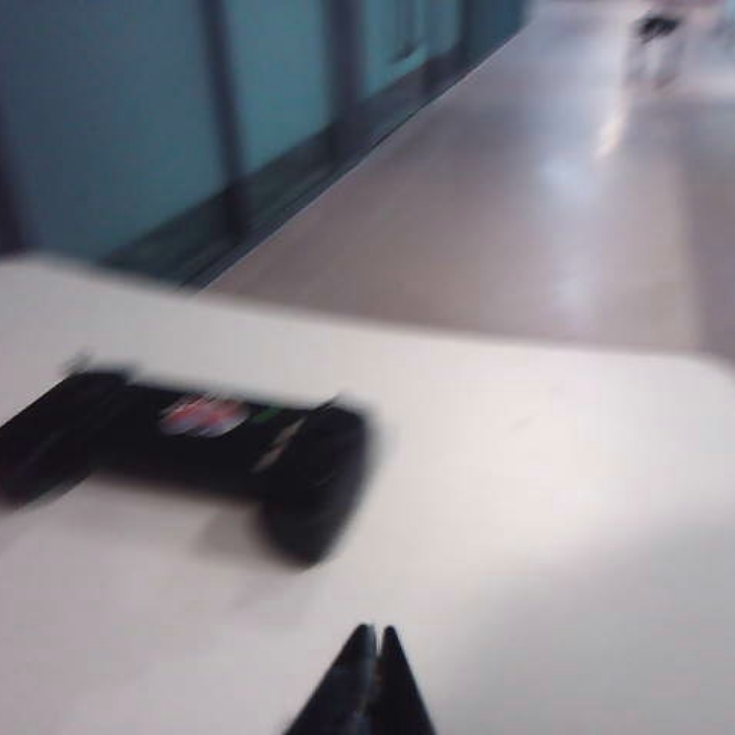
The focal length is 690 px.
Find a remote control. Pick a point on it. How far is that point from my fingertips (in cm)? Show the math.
Where the fingertips would meet: pixel (374, 636), depth: about 9.6 cm
Remote control: pixel (186, 450), depth: about 41.7 cm
Forward = object depth - fingertip depth = 41.7 - 9.6 = 32.1 cm
Right of the fingertips: about -14.2 cm
Down from the fingertips: about 1.4 cm
Total distance = sqrt(forward^2 + right^2 + down^2) = sqrt(32.1^2 + (-14.2)^2 + 1.4^2) = 35.1 cm
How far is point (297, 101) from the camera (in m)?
2.866
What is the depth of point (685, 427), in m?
0.494
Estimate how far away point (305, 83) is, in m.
2.901
